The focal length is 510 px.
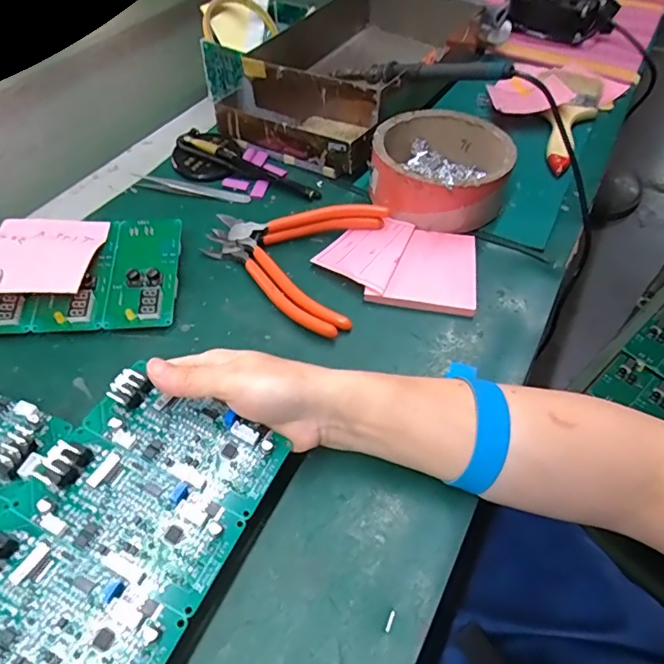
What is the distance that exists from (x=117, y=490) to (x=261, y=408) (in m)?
0.084

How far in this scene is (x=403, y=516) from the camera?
0.294m

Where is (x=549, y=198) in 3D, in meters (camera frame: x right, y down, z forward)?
(0.206, -0.127, 0.480)

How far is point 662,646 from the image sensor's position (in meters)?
0.398

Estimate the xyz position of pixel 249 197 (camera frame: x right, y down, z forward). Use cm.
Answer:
(-7.7, -12.6, 47.3)

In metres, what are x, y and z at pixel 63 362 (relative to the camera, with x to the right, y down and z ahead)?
(-0.189, 0.021, 0.357)

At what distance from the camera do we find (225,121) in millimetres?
509

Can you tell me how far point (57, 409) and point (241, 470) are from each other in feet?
0.482

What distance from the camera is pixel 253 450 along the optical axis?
0.282m

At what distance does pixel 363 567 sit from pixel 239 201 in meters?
0.336

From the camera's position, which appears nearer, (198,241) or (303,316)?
(303,316)

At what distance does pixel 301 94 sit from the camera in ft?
1.629

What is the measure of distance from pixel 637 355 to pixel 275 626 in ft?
2.226

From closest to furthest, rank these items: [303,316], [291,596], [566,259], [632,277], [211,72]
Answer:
[291,596]
[303,316]
[566,259]
[211,72]
[632,277]

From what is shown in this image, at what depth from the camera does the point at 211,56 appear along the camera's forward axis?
1.772ft

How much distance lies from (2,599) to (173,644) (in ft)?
0.258

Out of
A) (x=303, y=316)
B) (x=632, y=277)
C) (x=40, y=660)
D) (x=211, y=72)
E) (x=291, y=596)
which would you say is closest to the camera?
(x=40, y=660)

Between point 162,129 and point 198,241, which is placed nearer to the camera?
point 198,241

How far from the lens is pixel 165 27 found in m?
0.723

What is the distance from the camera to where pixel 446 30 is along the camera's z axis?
630 mm

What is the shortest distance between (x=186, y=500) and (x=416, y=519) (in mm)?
130

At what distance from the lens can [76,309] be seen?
367 millimetres
